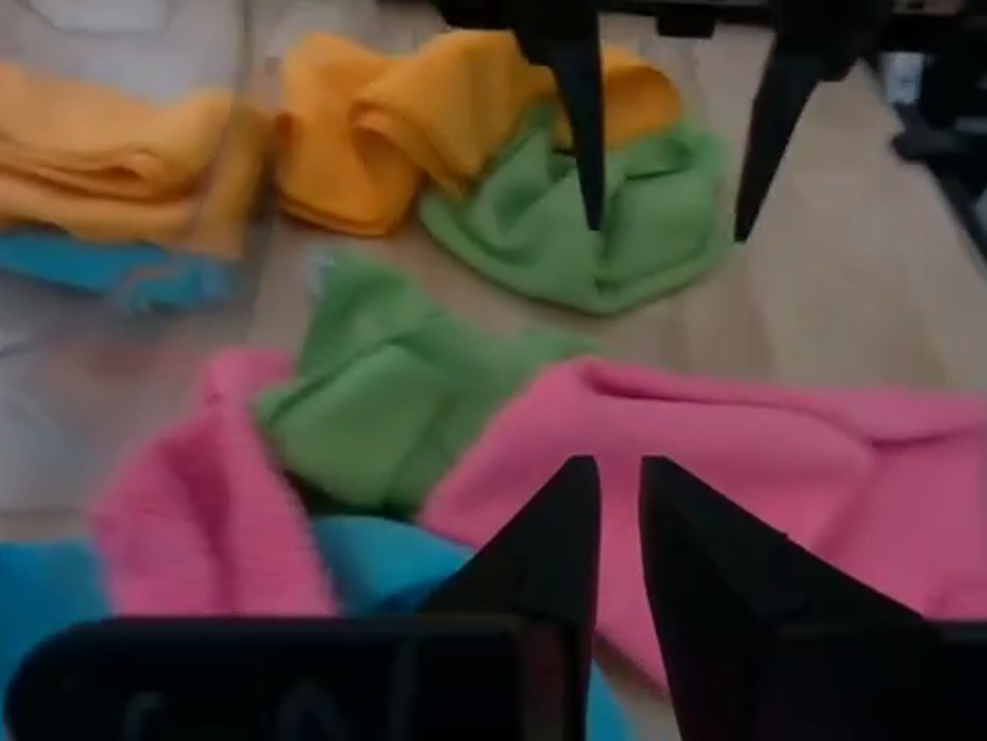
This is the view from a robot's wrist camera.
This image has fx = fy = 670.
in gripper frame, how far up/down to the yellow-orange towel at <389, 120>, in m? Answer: up by 0.062 metres
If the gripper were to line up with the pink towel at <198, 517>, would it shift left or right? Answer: left
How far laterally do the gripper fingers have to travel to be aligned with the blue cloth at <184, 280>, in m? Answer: left by 0.188 metres
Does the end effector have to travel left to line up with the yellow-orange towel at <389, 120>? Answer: yes
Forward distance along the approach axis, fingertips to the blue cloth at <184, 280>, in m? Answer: 0.205 metres
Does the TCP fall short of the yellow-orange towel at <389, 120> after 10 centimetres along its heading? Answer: yes
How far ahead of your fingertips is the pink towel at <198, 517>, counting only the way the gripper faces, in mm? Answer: 77 millimetres
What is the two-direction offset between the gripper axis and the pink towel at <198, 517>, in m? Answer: left by 0.122 metres and down by 0.054 metres
